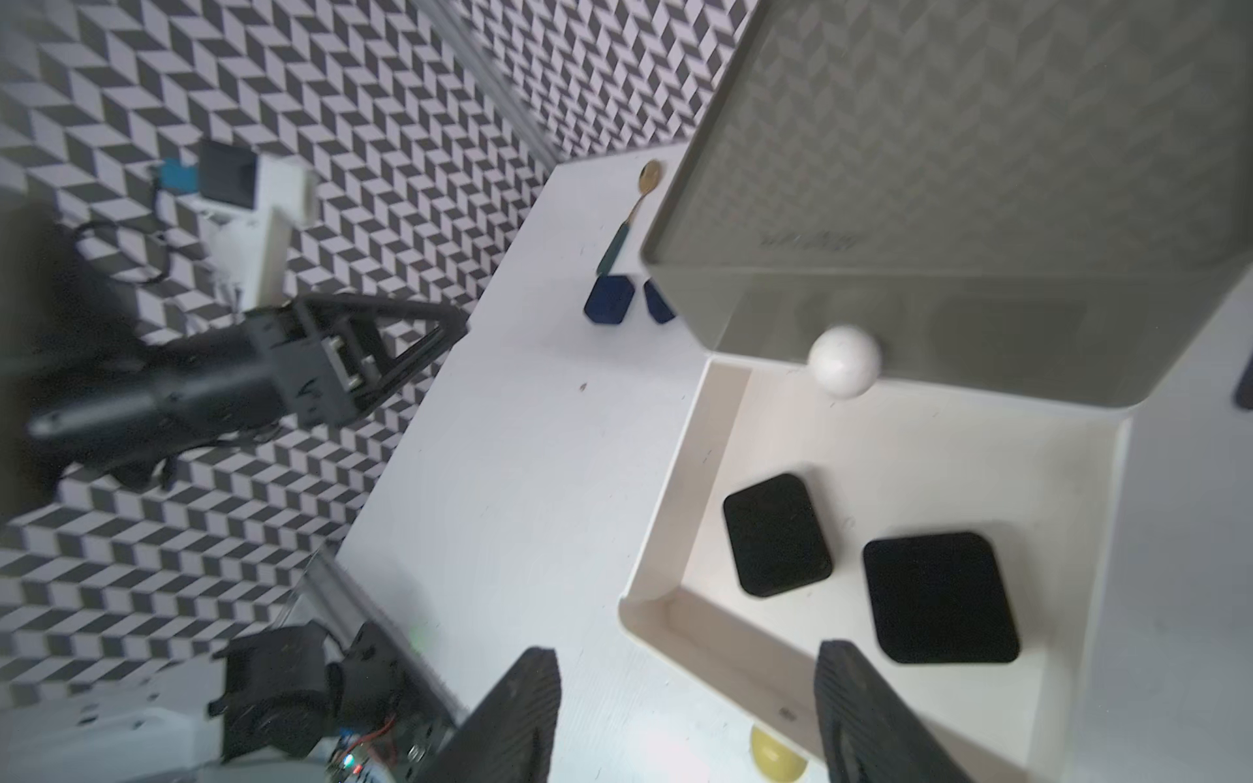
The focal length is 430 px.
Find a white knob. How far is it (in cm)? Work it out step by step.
Pixel: (846, 360)
Edges: (817, 338), (872, 384)
Size in the image = sqrt((872 - 817)^2 + (384 - 338)^2) = 72 px
Physical size: about 2.7 cm
Depth = focal length * physical size / size in the image = 430 * 2.7 / 72 = 16.1 cm
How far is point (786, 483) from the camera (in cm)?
27.0
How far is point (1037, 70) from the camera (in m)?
0.151
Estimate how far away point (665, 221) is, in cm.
22.0
